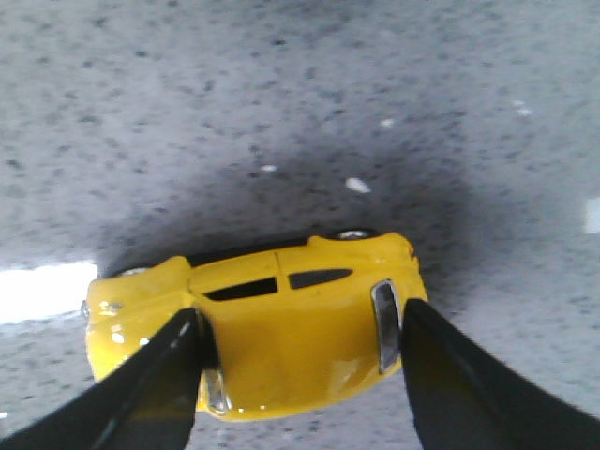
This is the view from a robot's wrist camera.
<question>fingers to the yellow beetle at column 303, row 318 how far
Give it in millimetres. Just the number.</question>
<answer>9</answer>
